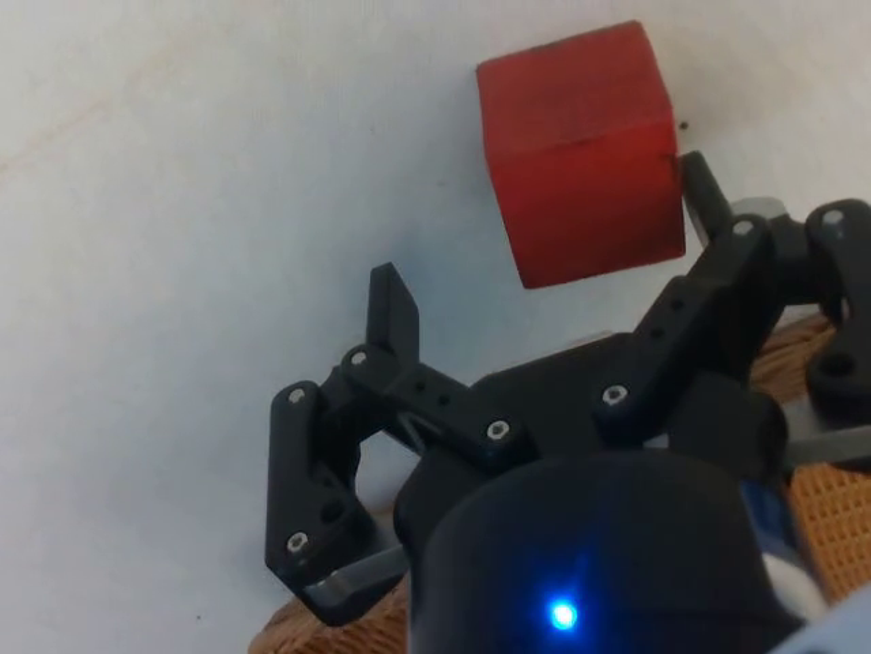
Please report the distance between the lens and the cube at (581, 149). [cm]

Approximately 19.9 cm.

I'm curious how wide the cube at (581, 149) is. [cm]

It measures about 4.4 cm.

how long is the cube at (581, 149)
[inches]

2.7 in end to end.

